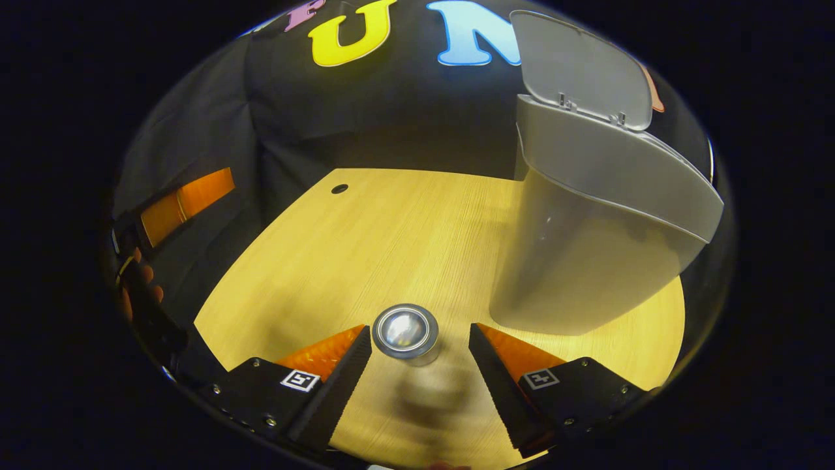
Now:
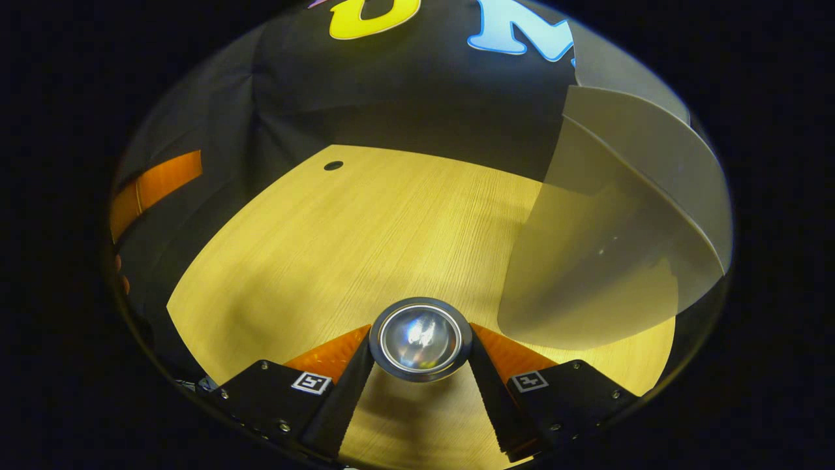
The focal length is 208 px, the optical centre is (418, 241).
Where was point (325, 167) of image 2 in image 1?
[332, 191]
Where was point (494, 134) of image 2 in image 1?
[478, 144]
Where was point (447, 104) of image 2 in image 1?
[432, 122]
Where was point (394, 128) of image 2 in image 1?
[389, 149]
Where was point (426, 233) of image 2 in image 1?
[423, 242]
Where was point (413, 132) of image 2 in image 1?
[406, 152]
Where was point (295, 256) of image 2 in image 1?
[313, 270]
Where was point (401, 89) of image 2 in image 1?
[388, 113]
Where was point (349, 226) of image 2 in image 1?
[357, 241]
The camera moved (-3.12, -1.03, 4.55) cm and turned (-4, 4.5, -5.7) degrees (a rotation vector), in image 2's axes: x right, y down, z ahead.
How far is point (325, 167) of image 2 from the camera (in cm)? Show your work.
Match in image 1: (332, 191)
Lens distortion: too large to triangulate
Estimated depth ≈ 47.7 cm
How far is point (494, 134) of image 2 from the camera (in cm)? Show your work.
Match in image 1: (478, 144)
Lens distortion: too large to triangulate
Estimated depth ≈ 38.4 cm
